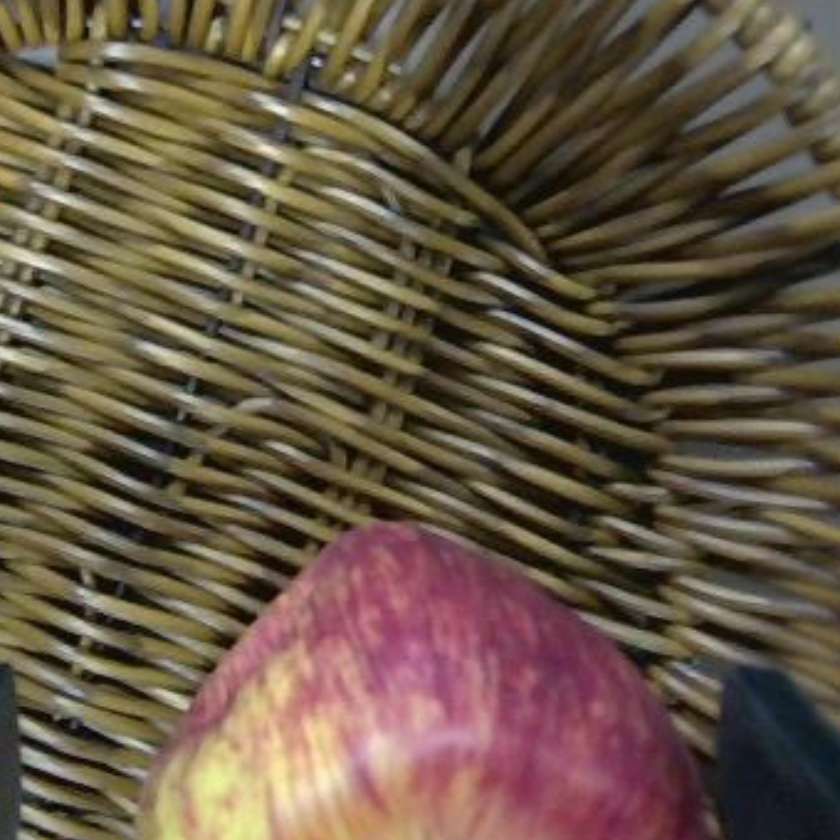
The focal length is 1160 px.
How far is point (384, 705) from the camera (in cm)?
13.8
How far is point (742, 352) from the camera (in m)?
0.178
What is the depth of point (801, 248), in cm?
16.1
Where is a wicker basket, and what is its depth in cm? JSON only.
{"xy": [233, 151], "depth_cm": 19.5}
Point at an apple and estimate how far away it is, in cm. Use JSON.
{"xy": [421, 737], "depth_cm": 13.5}
